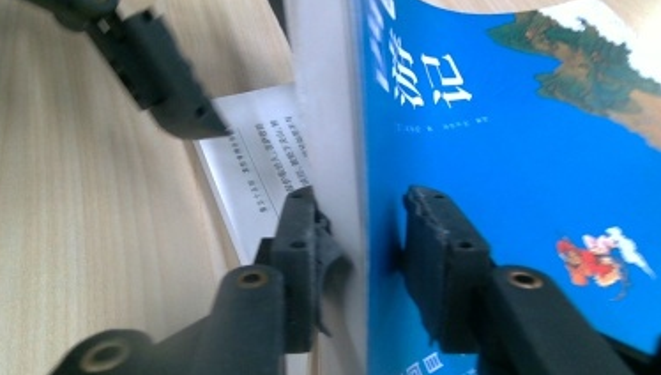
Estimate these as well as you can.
### Quick one: depth of pixel column 409, row 250?
A. 3.9 inches
B. 7.7 inches
A

### Compute the depth difference, pixel column 654, row 248 minus pixel column 30, row 345.
A. 2.5 inches
B. 5.0 inches
C. 9.9 inches
A

### Find the distance between pixel column 582, row 92 and the camera.
A. 9.3 inches
B. 18.9 inches
C. 78.4 inches
D. 38.5 inches
A

### does pixel column 545, row 94 sit closer to the lens than pixel column 469, row 365 does
A. No
B. Yes
A

### How far off is pixel column 159, row 84 from whoever took this picture?
A. 4.2 inches
B. 8.8 inches
A

